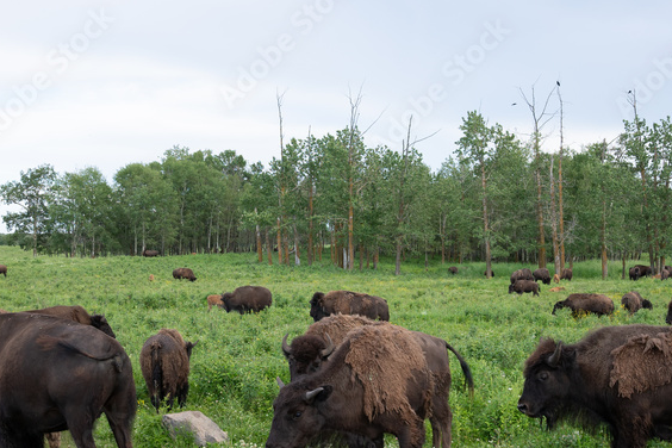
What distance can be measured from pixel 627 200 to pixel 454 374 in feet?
145

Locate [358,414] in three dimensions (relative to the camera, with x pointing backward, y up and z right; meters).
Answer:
(-7.12, -2.04, 0.24)

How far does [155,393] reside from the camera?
11949 millimetres

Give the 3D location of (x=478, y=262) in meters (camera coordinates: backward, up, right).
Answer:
(-67.33, -3.93, 14.28)

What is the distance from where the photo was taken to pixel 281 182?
59.1m

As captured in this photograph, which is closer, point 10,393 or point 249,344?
point 10,393

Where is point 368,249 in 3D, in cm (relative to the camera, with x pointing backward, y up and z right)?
(-6378, -248, 313)

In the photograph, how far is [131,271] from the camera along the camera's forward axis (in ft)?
159

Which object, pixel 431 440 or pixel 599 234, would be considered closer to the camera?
pixel 431 440

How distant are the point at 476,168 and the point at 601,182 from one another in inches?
360

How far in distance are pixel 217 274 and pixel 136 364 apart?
35.7 m

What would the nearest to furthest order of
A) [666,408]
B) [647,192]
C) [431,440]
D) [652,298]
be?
[666,408] → [431,440] → [652,298] → [647,192]

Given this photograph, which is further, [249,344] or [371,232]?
[371,232]

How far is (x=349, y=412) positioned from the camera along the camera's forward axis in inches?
279

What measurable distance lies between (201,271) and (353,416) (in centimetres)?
4673

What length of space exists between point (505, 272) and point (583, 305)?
109ft

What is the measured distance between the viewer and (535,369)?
807 cm

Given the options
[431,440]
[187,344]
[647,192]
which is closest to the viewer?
[431,440]

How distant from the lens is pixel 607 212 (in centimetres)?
4961

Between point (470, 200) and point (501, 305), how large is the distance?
32050 mm

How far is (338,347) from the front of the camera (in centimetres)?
755

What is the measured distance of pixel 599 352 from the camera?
786cm

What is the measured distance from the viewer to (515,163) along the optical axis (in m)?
52.0
